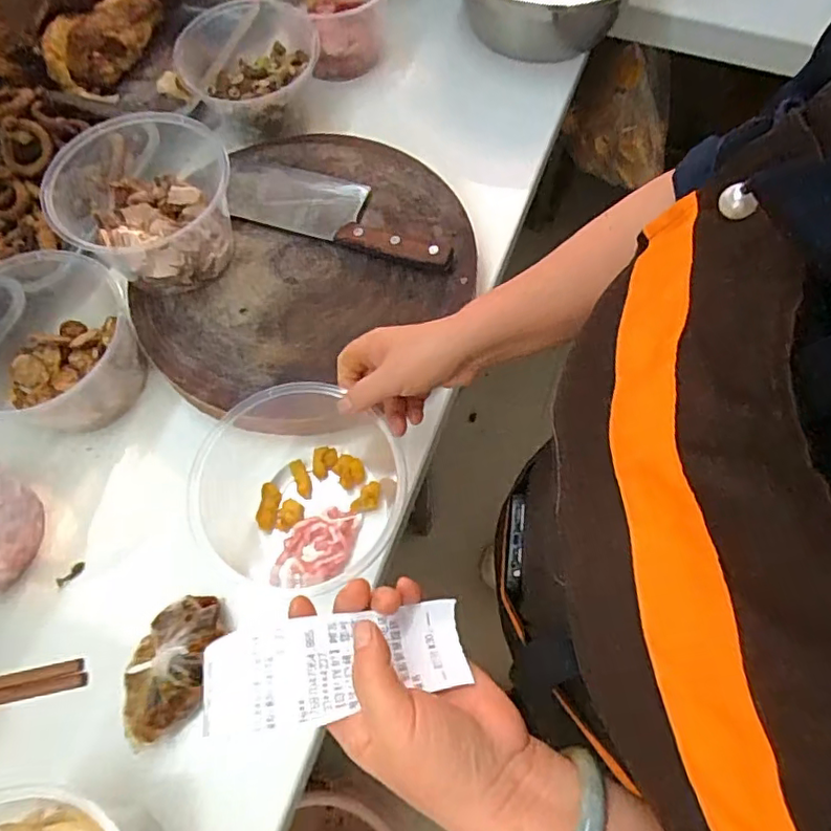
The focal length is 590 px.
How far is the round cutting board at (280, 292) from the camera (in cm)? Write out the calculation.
Endpoints: (143, 347), (440, 177)
Real span ≈ 37.2 cm
Apparent span = √((440 − 143)² + (347 − 177)²) = 342 px
Depth = focal length × real span / apparent span = 590 × 37.2 / 342 = 64.2 cm
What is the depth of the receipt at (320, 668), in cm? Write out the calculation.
Endpoints: (202, 687), (465, 653)
Real span ≈ 14.7 cm
Apparent span = √((465 − 202)² + (687 − 653)²) = 265 px
Depth = focal length × real span / apparent span = 590 × 14.7 / 265 = 32.7 cm
